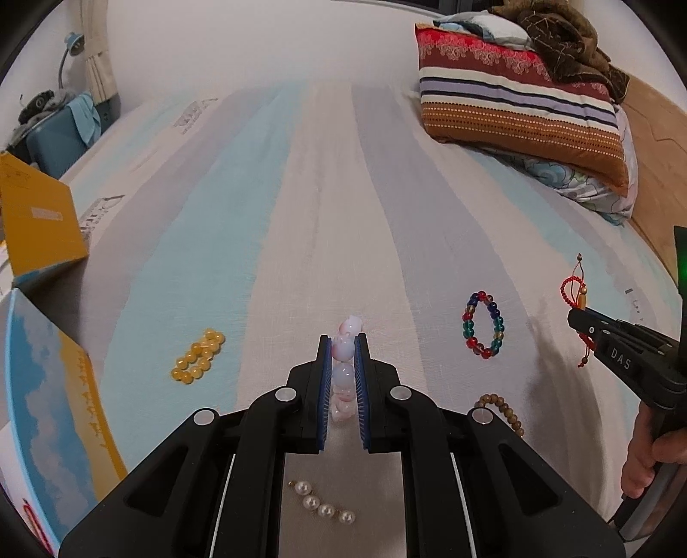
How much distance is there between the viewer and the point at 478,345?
218 mm

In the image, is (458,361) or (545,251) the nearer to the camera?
(458,361)

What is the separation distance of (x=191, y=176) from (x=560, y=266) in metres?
0.648

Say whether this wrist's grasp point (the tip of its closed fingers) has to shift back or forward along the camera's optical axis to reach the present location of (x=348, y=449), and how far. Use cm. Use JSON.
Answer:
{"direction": "forward", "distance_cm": 3.1}

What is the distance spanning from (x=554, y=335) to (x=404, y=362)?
0.197 meters

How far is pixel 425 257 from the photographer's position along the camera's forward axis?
0.294m

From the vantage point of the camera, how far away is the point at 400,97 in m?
0.761

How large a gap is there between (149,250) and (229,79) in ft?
2.989

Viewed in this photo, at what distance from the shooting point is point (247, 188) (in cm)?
37.2

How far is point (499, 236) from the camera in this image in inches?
13.47

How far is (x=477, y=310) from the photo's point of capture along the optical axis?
0.816ft

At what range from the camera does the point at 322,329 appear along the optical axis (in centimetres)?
22.3

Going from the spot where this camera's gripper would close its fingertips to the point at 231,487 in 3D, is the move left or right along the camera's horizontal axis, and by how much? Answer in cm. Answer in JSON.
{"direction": "left", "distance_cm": 2.2}

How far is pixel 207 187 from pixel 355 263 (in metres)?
0.285

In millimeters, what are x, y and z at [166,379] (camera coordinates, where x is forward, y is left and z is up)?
(176, 147, -82)

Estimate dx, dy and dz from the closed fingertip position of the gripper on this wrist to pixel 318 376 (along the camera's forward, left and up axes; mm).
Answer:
(-43, 8, 2)

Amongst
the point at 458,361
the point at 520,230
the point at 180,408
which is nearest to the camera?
the point at 180,408

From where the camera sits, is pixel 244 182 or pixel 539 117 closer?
pixel 244 182

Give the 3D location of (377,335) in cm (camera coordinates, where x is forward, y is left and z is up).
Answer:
(22.3, -3.0, -4.6)

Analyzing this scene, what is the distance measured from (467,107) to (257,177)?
1.802 feet

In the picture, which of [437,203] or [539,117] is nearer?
[437,203]

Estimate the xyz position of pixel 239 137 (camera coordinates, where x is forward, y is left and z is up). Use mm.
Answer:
(519, 240, 339)

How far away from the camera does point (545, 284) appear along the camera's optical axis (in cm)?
28.2

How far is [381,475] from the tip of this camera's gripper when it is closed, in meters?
0.108

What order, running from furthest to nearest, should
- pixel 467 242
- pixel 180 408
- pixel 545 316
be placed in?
pixel 467 242
pixel 545 316
pixel 180 408

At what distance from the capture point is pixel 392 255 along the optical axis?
11.43 inches

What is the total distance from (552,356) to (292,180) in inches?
17.06
